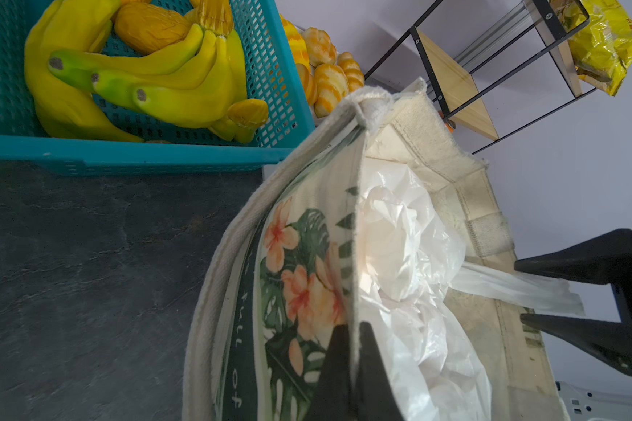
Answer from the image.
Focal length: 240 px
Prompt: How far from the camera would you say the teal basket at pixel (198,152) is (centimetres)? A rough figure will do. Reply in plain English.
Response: 20 cm, roughly.

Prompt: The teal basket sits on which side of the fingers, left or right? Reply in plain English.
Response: Left, I think.

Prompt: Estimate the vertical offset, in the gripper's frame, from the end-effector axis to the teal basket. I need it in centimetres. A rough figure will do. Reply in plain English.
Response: Moving 3 cm up aligns it.

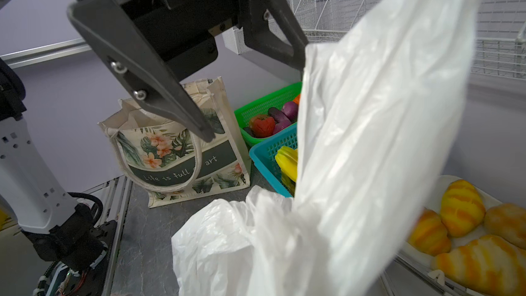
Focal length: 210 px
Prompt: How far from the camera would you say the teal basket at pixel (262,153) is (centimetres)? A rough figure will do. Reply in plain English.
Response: 52 cm, roughly.

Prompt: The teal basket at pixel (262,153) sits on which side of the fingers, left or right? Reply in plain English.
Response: Left, I think.

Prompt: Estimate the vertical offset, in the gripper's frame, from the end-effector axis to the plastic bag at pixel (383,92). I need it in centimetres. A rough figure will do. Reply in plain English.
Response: Moving 8 cm up aligns it.

